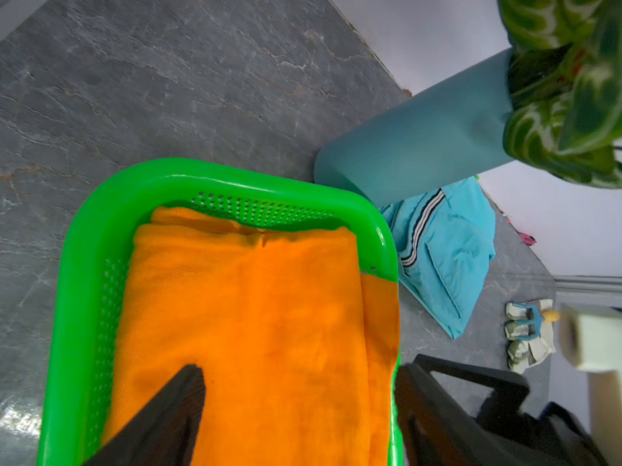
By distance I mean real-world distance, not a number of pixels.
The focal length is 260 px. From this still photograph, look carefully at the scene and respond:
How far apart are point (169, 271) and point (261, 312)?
7.6 cm

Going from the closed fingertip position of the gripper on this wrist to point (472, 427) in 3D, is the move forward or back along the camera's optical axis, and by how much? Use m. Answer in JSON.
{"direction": "back", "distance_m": 0.032}

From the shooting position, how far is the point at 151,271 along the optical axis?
0.561 ft

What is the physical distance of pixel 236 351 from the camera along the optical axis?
19.8 cm

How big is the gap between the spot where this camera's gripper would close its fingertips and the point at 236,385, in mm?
127

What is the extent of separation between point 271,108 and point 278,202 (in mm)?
161

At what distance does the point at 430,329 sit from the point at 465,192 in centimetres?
22.5

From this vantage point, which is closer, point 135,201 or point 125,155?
point 135,201

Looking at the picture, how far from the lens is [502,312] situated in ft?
1.98

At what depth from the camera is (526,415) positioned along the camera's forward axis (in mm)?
177

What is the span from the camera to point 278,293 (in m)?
0.22

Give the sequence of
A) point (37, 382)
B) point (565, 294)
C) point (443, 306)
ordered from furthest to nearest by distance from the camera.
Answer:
1. point (565, 294)
2. point (443, 306)
3. point (37, 382)

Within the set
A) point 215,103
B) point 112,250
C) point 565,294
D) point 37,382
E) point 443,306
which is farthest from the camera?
point 565,294

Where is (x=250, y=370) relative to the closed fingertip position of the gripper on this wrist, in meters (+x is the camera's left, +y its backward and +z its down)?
(0.042, -0.107, 0.052)

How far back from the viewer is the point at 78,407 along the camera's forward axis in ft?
0.44

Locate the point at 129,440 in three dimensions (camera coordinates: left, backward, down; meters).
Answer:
(0.045, -0.062, 0.048)

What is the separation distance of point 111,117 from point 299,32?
26.2 centimetres

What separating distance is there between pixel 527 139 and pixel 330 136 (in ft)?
0.83

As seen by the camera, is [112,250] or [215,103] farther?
[215,103]

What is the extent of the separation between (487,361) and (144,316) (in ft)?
2.07

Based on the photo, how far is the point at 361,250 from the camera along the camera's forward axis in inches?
10.78

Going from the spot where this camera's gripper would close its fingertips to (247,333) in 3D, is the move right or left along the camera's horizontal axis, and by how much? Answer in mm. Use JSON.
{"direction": "left", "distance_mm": 44}

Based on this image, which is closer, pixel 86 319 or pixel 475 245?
pixel 86 319

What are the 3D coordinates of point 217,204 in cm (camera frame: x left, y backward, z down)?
(7.5, -20.4, -2.1)

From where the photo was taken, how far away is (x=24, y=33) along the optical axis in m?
0.20

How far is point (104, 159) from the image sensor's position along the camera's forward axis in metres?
0.22

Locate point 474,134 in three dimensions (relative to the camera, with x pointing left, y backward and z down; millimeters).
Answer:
(-115, -194, -66)
